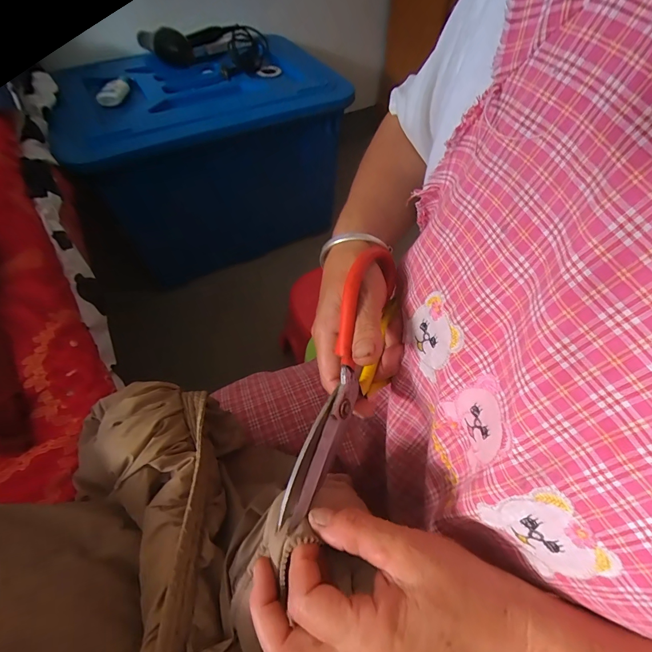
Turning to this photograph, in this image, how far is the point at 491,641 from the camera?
0.559 ft

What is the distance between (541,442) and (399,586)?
10.2 centimetres

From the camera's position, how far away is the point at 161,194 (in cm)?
94.9

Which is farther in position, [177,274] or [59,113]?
[177,274]

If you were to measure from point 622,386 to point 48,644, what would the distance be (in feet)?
1.044

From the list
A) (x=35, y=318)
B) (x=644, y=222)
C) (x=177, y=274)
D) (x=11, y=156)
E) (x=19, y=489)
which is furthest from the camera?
(x=177, y=274)

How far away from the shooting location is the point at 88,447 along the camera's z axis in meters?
0.326

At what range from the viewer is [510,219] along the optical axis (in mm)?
191

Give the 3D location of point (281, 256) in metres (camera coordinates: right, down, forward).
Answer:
(-0.164, -0.258, 1.312)

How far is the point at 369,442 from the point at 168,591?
0.655ft

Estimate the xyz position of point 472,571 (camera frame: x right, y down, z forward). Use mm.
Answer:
(78, 131, 188)

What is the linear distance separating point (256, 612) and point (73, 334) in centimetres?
40.2

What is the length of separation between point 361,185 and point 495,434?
0.822 ft

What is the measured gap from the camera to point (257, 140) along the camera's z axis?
2.966 feet

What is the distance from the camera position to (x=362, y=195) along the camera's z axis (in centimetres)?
32.8

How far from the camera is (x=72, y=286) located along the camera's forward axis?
50.9cm

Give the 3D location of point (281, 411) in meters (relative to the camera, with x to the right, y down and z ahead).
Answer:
(-0.051, 0.097, 0.401)

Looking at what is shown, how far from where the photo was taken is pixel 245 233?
49.70 inches

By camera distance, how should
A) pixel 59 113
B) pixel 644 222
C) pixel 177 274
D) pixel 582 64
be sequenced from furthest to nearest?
pixel 177 274 → pixel 59 113 → pixel 582 64 → pixel 644 222

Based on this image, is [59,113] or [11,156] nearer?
[11,156]

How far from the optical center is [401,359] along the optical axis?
0.282 m

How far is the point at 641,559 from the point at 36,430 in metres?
0.490

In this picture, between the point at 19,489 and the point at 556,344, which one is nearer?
the point at 556,344
